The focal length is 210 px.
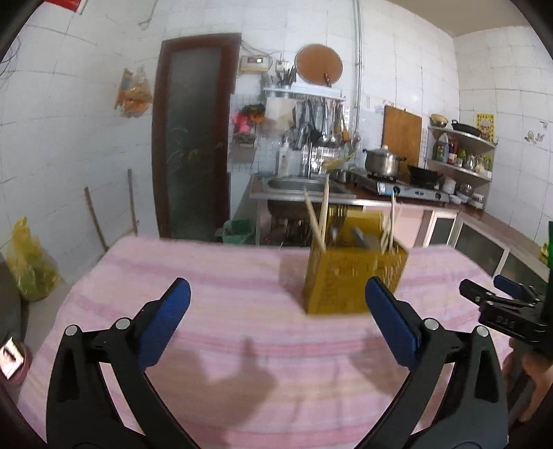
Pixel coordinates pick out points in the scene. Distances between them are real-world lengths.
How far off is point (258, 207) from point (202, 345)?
964mm

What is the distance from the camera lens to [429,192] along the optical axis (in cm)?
119.4

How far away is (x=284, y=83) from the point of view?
4.211 ft

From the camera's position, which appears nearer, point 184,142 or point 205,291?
point 205,291

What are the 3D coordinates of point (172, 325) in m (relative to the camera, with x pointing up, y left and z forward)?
(-0.048, 0.048, 0.081)

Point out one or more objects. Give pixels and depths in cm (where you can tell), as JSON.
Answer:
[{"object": "yellow slotted utensil holder", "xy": [352, 276], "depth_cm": 30.0}, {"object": "sink", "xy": [297, 184], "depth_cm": 131.7}, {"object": "pot", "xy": [382, 162], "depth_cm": 120.5}, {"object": "pink striped tablecloth", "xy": [241, 311], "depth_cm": 32.9}, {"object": "yellow bag", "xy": [31, 262]}, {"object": "dark door", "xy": [194, 137], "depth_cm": 145.1}]

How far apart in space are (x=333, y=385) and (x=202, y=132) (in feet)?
5.368

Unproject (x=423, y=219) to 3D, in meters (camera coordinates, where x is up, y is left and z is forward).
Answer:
(0.002, -1.036, 1.242)

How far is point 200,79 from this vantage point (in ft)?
4.199

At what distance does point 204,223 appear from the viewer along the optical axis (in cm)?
171.1

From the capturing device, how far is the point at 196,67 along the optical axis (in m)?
1.237

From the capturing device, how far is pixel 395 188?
1.154m

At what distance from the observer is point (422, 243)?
126.5cm

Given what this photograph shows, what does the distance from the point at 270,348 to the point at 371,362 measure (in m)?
0.148

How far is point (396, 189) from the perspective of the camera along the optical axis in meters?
1.155

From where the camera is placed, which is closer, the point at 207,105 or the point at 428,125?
the point at 207,105

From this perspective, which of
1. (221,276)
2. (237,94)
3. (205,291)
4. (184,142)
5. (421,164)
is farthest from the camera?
(421,164)

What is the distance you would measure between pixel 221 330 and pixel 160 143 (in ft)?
5.270
